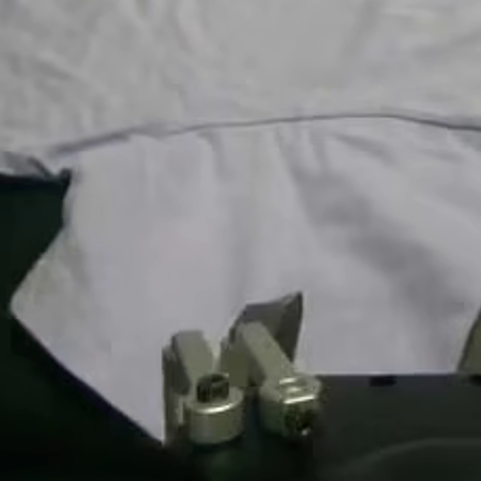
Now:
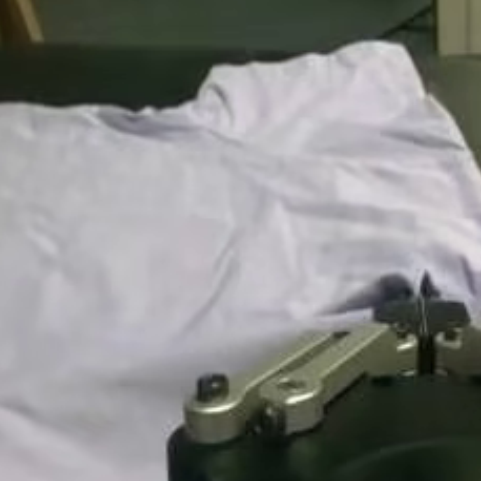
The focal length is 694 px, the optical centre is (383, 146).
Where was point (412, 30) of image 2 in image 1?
out of view
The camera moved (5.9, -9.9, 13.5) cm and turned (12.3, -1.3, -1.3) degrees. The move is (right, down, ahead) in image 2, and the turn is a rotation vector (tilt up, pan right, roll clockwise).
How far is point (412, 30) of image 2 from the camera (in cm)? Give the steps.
Match in image 1: out of view, so can't triangulate
Estimated depth ~ 249.8 cm
